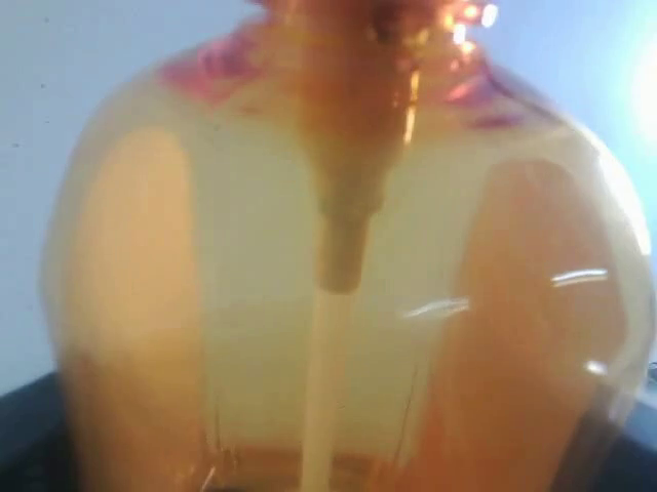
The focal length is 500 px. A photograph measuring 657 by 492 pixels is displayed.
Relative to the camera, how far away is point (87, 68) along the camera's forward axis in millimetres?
413

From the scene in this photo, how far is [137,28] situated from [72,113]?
0.087 metres

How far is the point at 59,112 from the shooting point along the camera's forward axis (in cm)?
41.4

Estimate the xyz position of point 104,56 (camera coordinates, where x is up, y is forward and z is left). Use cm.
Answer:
(13.5, 41.3, 18.0)

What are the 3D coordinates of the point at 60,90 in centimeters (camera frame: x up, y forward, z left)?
(10.7, 41.3, 21.5)

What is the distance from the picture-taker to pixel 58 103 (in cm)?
41.3

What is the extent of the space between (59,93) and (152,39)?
8.7cm

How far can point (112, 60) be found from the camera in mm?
414

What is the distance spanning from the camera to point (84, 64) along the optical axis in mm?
413

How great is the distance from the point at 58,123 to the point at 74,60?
0.171ft

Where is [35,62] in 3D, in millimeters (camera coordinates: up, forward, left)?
(129, 409, 233)

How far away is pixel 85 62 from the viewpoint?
41.3 cm

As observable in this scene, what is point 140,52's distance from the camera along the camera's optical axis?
41.5 cm

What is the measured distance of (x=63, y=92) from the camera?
413 millimetres

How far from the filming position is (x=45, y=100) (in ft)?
1.353
